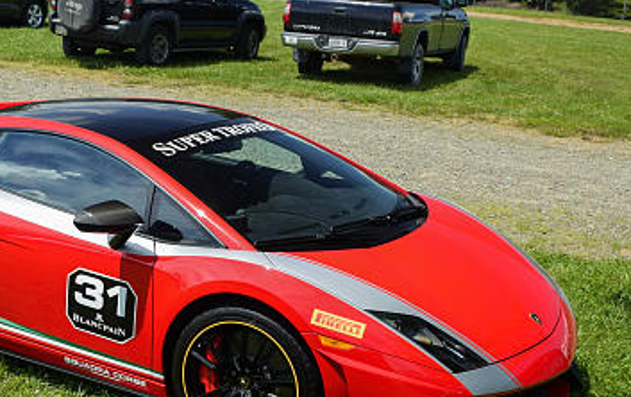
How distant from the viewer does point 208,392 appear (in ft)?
12.7

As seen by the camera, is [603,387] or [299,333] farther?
[603,387]

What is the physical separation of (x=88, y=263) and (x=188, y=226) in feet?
1.57

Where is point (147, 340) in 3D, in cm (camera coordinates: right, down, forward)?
(-71, 60, 393)

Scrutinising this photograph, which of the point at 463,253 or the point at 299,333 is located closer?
the point at 299,333

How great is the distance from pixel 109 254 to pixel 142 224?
187 mm

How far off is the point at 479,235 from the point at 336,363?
4.82ft

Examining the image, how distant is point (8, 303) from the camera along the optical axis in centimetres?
423

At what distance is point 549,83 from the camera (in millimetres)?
16918

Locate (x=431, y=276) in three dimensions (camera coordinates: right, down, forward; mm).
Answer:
(490, 327, 3992)

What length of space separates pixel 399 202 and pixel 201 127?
109cm

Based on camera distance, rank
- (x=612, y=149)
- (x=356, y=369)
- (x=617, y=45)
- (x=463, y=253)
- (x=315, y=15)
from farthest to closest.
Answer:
(x=617, y=45), (x=315, y=15), (x=612, y=149), (x=463, y=253), (x=356, y=369)

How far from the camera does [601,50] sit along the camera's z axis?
24.3 m

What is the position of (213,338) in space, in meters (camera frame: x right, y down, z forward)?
(-0.41, 0.57, 3.78)

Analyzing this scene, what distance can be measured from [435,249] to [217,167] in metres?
1.06

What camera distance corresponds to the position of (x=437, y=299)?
3822 mm

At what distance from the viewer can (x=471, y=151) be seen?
35.4ft

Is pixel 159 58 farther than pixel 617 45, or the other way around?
pixel 617 45

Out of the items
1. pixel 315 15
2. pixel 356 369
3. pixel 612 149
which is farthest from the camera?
pixel 315 15

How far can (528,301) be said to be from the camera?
165 inches

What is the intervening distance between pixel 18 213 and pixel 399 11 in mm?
11007

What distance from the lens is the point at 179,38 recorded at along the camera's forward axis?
16359mm

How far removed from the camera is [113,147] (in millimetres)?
4178
